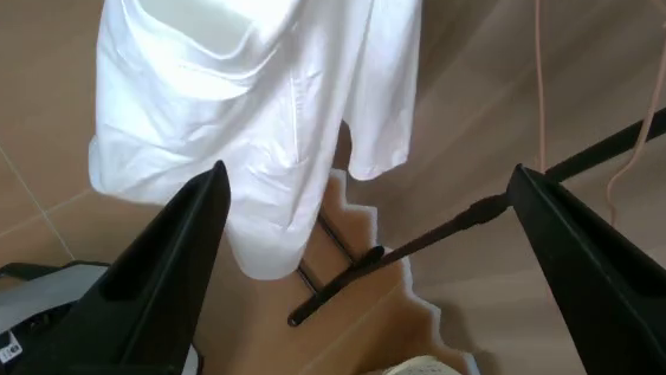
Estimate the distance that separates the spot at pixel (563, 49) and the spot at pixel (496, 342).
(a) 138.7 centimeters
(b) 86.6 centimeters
b
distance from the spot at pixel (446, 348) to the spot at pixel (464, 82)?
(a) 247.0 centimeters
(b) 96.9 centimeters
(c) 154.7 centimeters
b
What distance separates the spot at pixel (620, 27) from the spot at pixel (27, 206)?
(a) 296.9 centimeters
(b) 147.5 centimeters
b
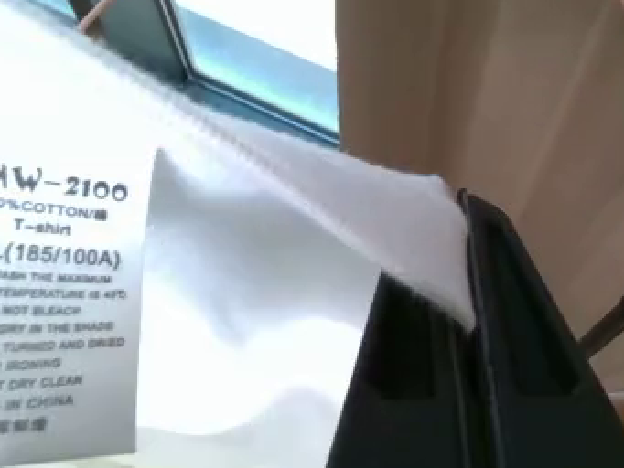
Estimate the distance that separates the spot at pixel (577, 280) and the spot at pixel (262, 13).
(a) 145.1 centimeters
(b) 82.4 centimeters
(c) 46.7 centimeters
b
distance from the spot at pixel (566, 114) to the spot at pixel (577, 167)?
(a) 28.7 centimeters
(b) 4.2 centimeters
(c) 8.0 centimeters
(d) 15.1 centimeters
c
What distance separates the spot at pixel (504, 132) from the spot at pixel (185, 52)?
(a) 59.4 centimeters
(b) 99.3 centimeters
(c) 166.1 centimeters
b
